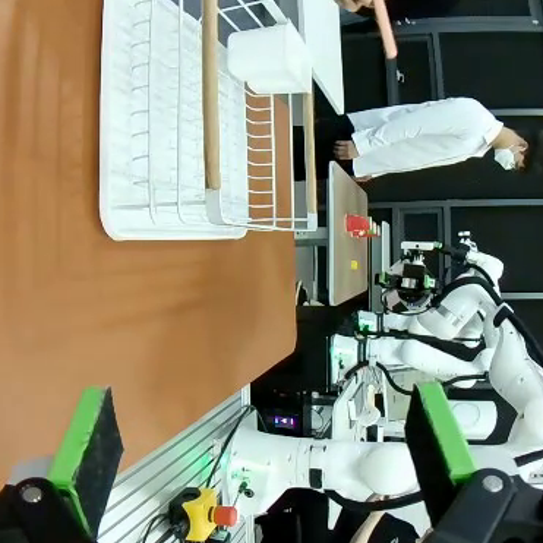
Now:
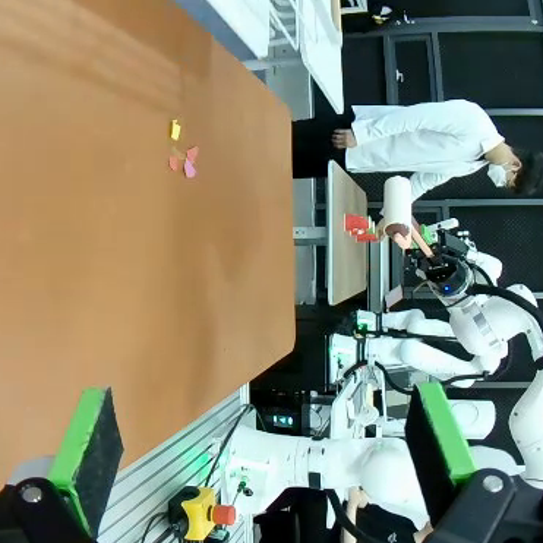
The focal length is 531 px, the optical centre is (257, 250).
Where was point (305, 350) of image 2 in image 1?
[306, 351]
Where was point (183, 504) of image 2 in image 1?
[184, 505]
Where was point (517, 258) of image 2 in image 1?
[518, 258]
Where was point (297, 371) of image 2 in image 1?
[299, 371]
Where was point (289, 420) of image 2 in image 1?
[290, 421]
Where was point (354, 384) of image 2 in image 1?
[356, 385]
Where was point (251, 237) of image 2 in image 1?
[251, 239]
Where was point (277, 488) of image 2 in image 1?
[278, 489]
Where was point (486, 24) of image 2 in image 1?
[487, 24]
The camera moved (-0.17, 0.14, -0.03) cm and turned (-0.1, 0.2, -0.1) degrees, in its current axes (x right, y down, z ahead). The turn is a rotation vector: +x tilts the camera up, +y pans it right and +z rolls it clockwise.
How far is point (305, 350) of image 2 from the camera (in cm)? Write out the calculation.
Same point in image 1: (306, 351)
Lens distortion: small
Without the rotation = (306, 351) rotated by (0.1, -0.2, 0.1) degrees = (304, 350)
Shift in x = 304 - 305 = -1 px, too small to triangulate
Depth ≈ 203.6 cm
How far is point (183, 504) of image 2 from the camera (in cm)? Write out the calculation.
Same point in image 1: (184, 505)
Lens distortion: too large to triangulate
Depth ≈ 78.1 cm
